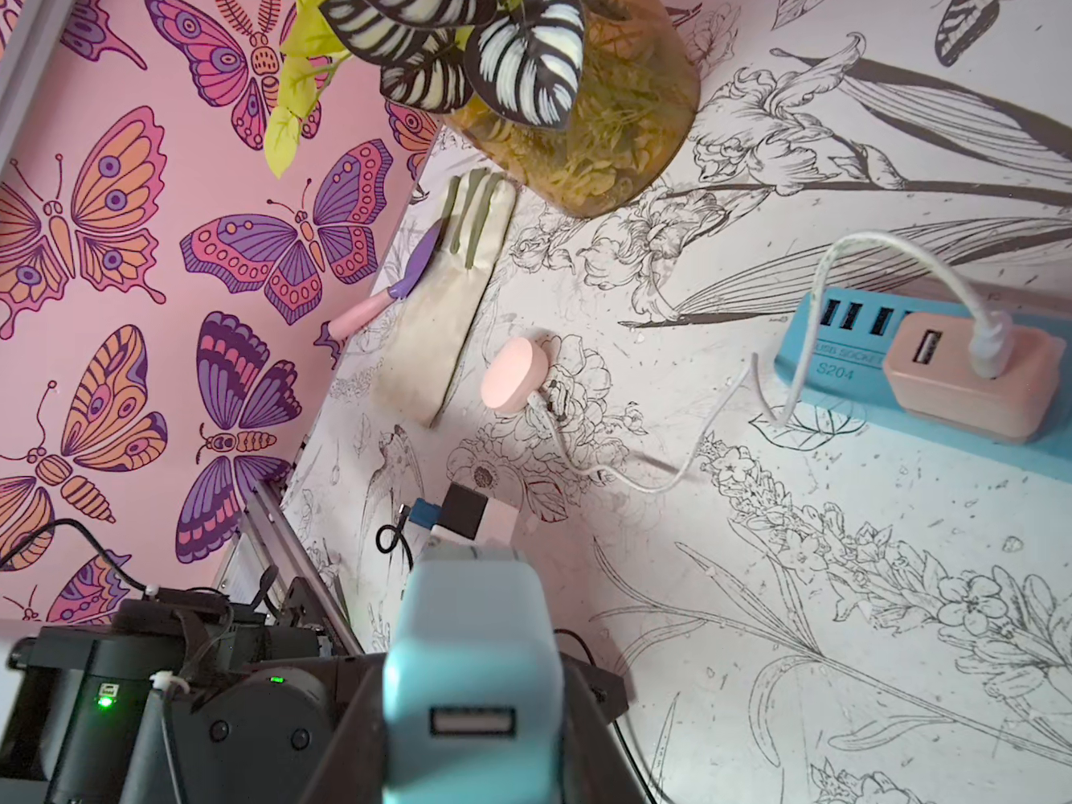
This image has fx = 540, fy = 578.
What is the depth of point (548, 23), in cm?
25.1
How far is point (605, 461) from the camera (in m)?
0.364
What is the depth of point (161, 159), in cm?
61.6
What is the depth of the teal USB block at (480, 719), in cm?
7.5
